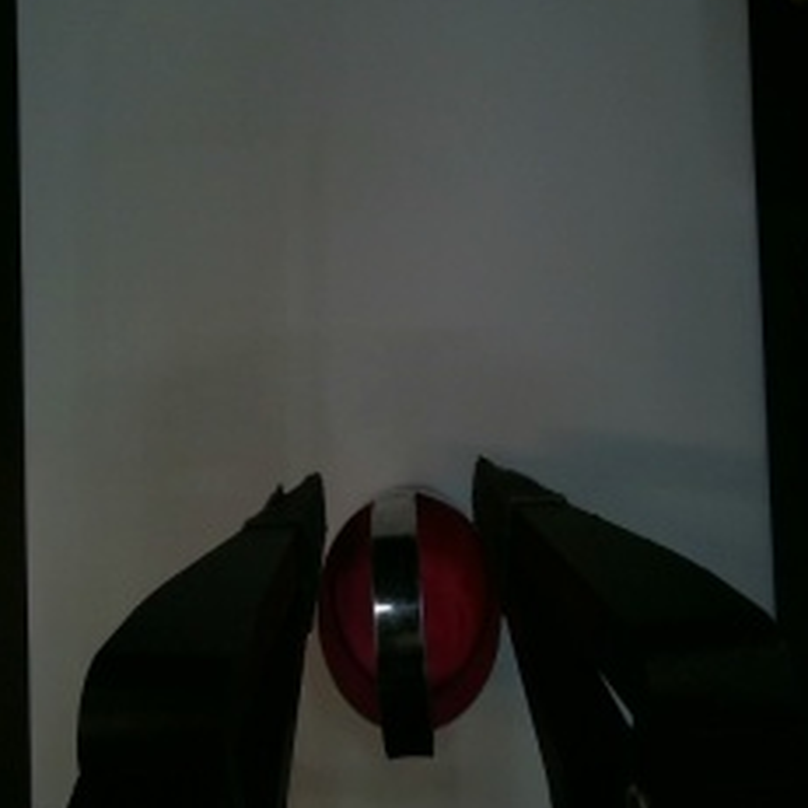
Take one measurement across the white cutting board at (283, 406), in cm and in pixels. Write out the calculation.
Actual size ≈ 28.3 cm
Opposite edges: (26, 411), (760, 397)
Apparent size = √((760 − 26)² + (411 − 397)²) = 734 px
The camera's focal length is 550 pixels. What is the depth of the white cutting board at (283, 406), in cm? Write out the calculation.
Depth = focal length × actual size / apparent size = 550 × 28.3 / 734 = 21.2 cm
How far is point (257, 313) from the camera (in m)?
0.216
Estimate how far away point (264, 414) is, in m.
0.215
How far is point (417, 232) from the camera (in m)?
0.211
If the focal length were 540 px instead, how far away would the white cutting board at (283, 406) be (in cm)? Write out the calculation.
Depth = focal length × actual size / apparent size = 540 × 28.3 / 734 = 20.8 cm
